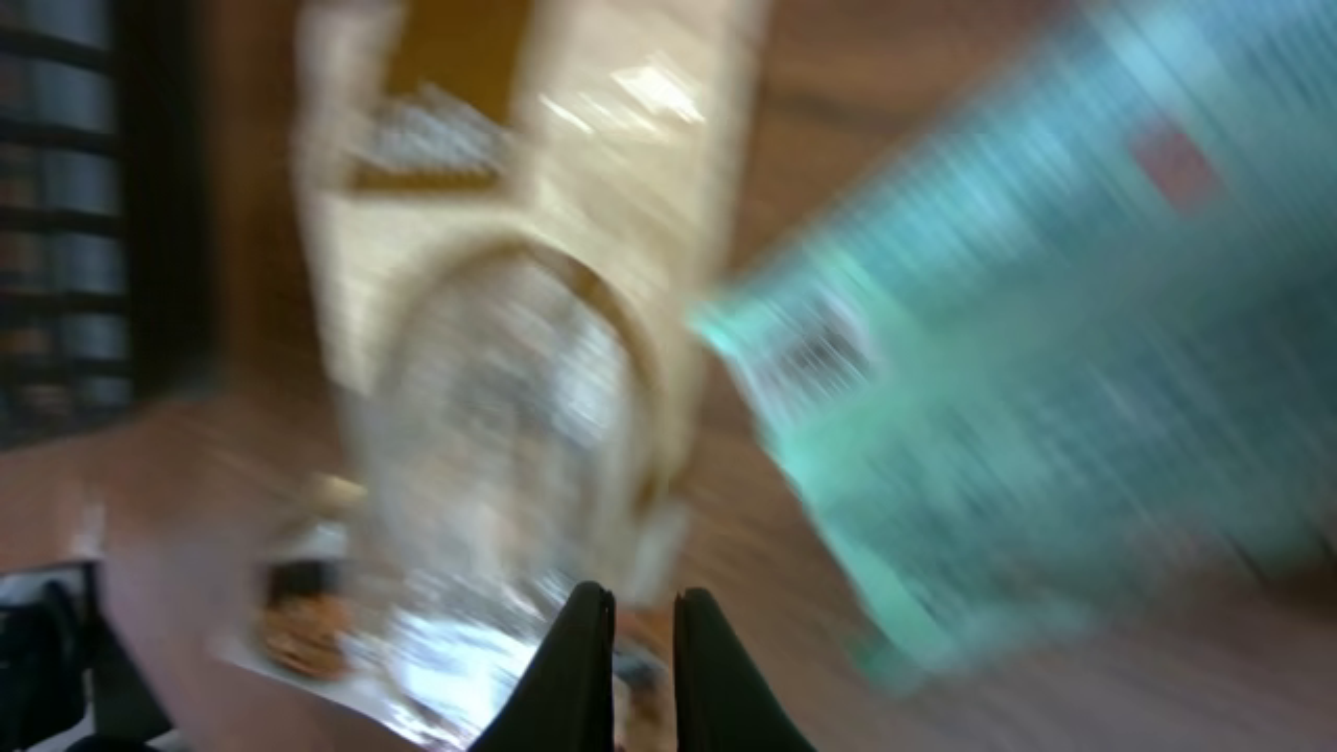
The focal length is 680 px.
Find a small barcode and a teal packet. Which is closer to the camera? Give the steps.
Small barcode: at (815, 366), depth: about 13.6 cm
Teal packet: at (1028, 347), depth: about 11.1 cm
Comparison: 11.1 < 13.6
Answer: teal packet
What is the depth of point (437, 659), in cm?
17.0
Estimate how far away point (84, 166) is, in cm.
30.4
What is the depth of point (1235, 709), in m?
0.10
